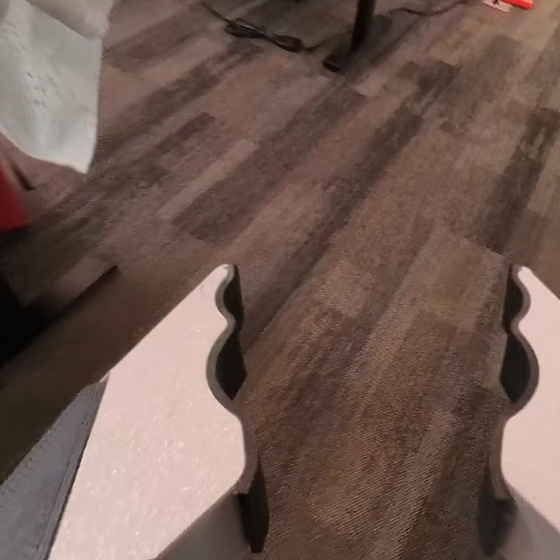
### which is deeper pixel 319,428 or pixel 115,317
Pixel 115,317

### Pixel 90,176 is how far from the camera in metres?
1.67 metres

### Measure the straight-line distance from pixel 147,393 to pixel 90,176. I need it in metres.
1.70 metres

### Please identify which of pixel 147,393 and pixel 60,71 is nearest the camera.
Pixel 147,393

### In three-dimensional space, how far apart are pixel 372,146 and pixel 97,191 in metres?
0.94 metres

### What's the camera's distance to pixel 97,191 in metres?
1.63 metres

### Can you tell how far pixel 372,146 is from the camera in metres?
1.83 metres

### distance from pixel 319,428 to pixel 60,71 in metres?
1.04 metres

